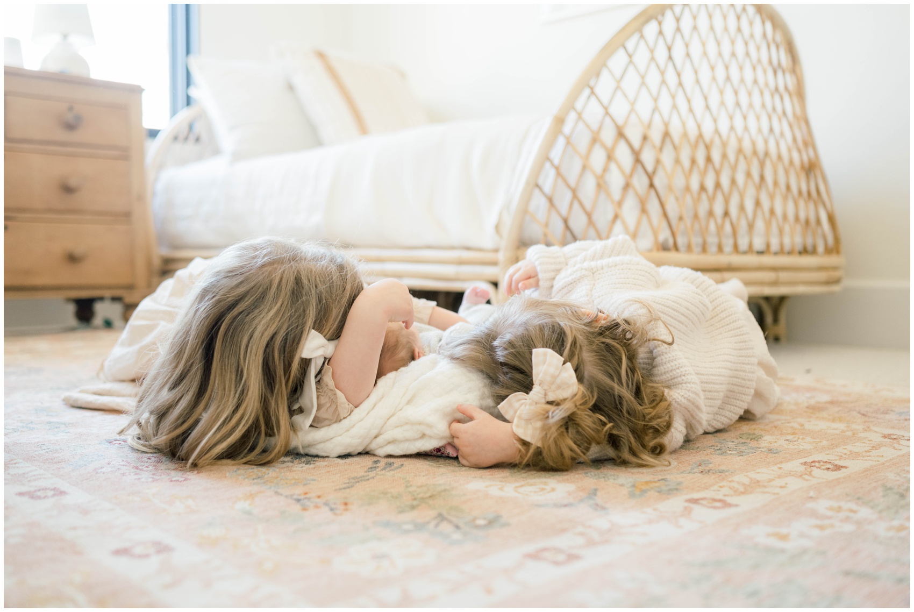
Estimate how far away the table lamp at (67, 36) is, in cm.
202.0
